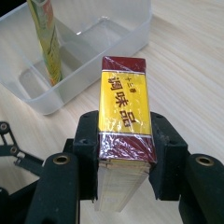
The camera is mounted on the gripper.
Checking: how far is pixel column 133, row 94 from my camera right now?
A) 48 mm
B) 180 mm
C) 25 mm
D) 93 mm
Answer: D
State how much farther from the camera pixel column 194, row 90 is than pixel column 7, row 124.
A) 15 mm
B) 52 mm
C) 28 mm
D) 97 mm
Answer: D
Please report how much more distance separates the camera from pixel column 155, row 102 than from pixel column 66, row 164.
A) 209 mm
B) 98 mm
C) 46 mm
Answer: A
